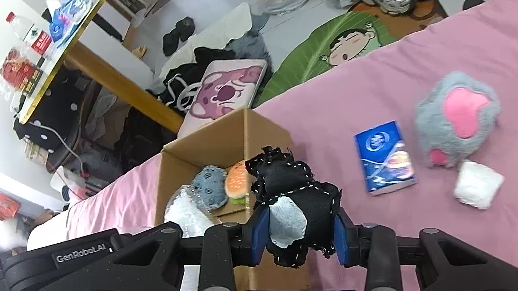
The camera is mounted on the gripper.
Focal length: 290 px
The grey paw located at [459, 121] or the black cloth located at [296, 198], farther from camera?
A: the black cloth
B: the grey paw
B

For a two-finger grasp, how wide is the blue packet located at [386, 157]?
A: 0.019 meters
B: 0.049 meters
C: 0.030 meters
B

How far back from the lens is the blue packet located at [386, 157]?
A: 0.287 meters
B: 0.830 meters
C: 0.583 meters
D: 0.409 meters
A

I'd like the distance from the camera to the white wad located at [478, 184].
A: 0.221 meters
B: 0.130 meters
A

